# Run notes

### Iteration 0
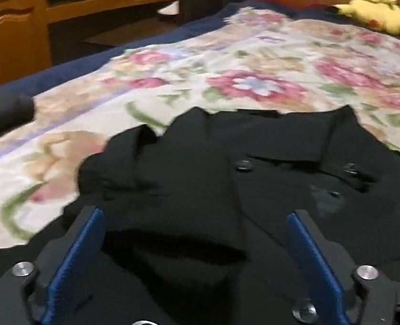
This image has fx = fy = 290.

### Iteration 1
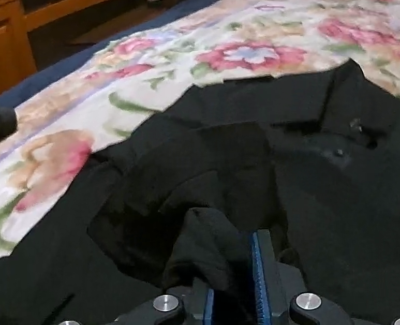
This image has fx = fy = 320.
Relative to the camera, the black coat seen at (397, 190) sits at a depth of 25 cm.
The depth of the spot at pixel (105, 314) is 20 cm.
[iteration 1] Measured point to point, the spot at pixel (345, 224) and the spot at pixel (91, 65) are 65 cm apart.
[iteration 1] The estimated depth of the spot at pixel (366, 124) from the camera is 34 cm.
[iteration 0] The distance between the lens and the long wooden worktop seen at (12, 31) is 89 cm.
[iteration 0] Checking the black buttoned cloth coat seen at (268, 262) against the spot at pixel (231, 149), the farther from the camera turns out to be the spot at pixel (231, 149).
